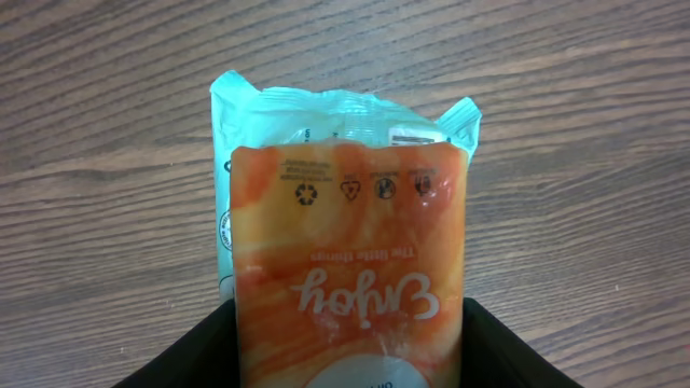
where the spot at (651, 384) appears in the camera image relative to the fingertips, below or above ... below
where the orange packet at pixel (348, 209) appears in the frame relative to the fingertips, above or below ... above
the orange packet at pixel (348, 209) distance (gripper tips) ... 4 centimetres
